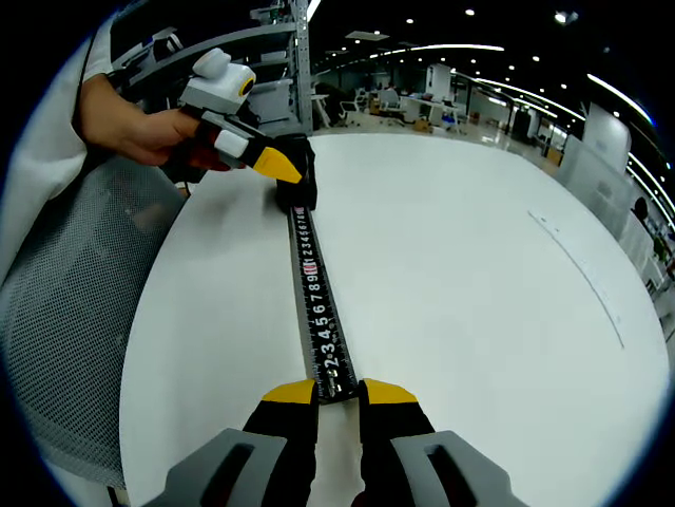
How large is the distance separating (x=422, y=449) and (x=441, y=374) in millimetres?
94

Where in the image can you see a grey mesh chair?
[74,305]

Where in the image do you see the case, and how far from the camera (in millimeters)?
(299, 187), 247 millimeters

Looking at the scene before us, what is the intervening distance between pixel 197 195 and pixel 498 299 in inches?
18.61

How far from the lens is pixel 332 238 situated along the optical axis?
0.764 feet

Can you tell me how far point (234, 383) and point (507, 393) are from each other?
0.629 ft

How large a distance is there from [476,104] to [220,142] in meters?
6.138

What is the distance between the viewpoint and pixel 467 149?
51.3cm

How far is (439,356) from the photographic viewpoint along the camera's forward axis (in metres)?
0.137

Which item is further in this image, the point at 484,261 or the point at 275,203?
the point at 275,203

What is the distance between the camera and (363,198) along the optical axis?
29.3 centimetres

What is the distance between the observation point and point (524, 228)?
0.243m

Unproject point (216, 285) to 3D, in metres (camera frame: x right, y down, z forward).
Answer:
(-0.118, 0.018, 0.189)

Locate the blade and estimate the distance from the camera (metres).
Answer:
(319, 323), 0.138 metres

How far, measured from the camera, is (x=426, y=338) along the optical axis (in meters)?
0.149

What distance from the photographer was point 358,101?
12.741 ft

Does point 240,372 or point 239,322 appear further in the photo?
point 239,322

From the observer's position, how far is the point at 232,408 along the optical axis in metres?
0.111

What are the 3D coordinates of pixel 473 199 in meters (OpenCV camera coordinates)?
(0.207, -0.107, 0.295)

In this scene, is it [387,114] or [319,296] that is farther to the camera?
[387,114]
